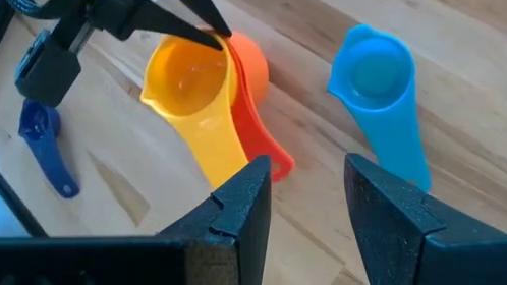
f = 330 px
Query: Is the blue cup located at x=372, y=84 within a radius of 0.11 m around the gripper fingertips? (yes/no)
Result: no
